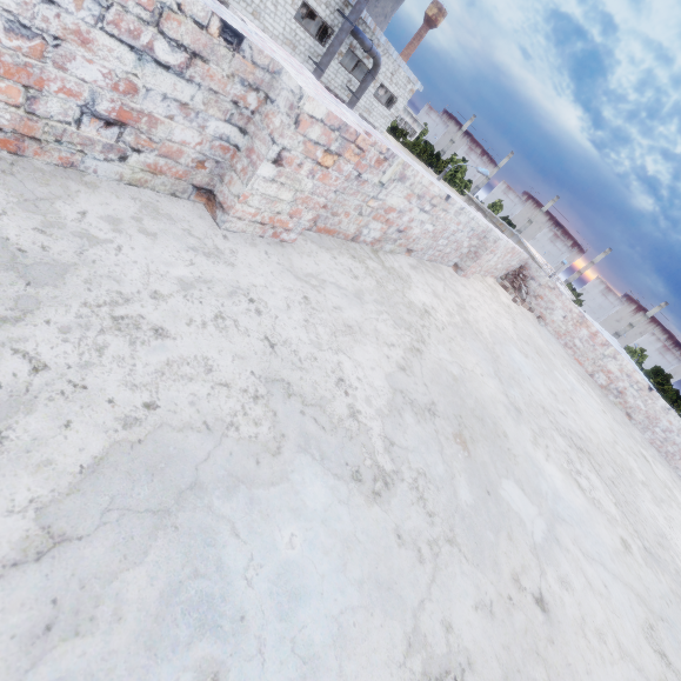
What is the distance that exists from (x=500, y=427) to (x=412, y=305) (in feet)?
4.16

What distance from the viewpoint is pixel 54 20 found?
1.22 m

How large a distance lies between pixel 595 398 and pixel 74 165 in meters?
8.41

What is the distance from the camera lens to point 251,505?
1146 mm

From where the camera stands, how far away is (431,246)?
15.2 ft

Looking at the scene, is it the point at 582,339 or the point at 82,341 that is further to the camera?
the point at 582,339

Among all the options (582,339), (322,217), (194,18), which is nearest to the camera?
(194,18)

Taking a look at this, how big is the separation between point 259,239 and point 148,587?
1842 millimetres

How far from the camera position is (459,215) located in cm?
435

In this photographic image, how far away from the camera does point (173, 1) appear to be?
1.34m

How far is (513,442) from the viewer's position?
2854 millimetres

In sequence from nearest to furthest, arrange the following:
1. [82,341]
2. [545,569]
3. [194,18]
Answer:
[82,341]
[194,18]
[545,569]

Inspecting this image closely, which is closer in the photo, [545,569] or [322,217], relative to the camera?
[545,569]

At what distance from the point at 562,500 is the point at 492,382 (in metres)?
1.11

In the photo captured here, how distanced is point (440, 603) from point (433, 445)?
0.81m

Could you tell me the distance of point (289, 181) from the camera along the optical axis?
207 cm

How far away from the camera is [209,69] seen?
158cm

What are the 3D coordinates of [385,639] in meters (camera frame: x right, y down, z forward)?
(0.14, 0.92, 1.14)

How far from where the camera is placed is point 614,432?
6.09 metres

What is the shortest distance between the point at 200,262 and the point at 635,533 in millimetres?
4359

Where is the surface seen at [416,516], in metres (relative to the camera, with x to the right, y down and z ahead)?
(0.33, 0.76, 1.59)

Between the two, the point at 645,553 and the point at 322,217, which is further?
the point at 645,553

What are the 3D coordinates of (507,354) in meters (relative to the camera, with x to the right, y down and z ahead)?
(2.08, 0.18, 4.60)
